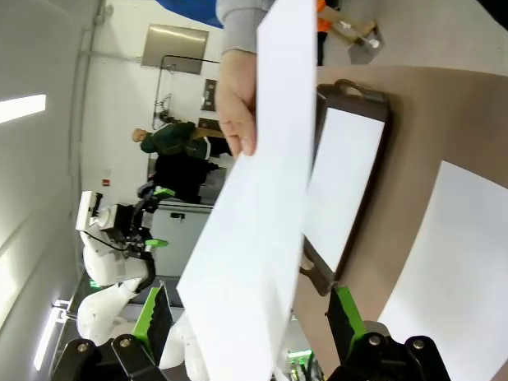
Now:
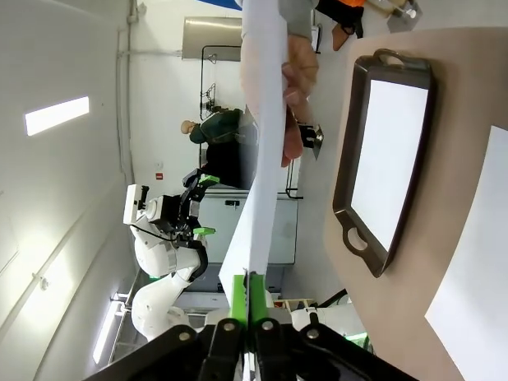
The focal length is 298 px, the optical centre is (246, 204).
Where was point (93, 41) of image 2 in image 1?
[57, 38]
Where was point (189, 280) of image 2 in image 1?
[135, 291]
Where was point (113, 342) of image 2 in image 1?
[54, 350]
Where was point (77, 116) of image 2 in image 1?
[33, 113]
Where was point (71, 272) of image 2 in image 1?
[14, 275]
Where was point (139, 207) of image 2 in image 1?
[93, 215]
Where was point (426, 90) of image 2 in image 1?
[382, 123]
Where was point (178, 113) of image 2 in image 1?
[131, 121]
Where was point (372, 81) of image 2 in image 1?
[330, 109]
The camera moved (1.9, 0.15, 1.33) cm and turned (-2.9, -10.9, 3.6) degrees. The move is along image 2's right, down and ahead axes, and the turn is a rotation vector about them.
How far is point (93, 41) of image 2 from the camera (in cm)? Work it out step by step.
Match in image 1: (57, 38)
Lens distortion: too large to triangulate
Depth by eye ≈ 277.4 cm
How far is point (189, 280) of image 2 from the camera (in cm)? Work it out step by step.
Match in image 1: (135, 291)
Lens distortion: too large to triangulate
Depth by eye ≈ 81.3 cm
